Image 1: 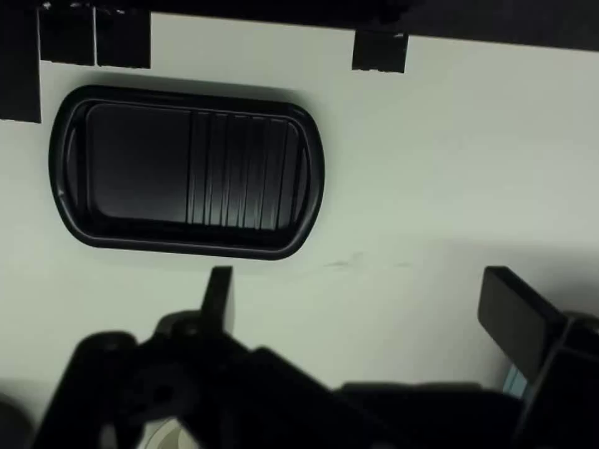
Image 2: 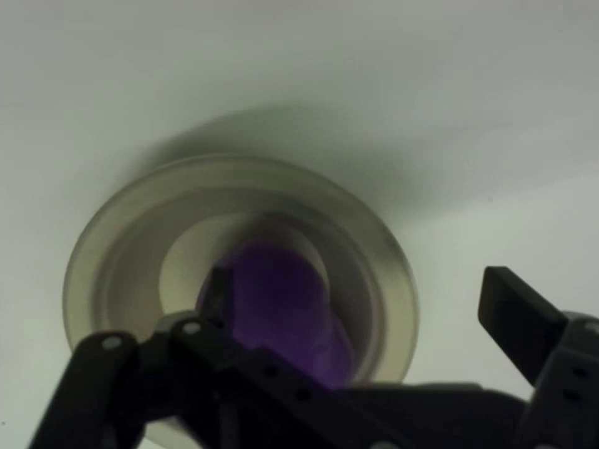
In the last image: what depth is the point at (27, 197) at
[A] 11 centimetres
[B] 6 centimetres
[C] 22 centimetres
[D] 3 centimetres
C
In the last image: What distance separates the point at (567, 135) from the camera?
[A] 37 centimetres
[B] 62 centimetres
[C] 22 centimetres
C
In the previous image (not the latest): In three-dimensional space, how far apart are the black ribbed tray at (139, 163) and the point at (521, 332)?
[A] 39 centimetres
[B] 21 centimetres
A
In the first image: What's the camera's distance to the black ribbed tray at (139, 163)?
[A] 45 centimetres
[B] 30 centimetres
A
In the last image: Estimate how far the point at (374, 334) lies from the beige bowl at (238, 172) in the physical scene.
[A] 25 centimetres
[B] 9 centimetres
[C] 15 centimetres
B
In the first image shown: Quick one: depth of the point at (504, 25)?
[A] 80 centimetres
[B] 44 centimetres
B
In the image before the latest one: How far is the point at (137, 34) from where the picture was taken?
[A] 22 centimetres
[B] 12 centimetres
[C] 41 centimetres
C
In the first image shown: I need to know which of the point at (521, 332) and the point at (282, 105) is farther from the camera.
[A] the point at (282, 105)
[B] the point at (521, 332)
A
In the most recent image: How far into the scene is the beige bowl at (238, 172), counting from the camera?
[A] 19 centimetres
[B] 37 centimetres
A
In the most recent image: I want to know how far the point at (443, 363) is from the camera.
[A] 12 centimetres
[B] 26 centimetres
B
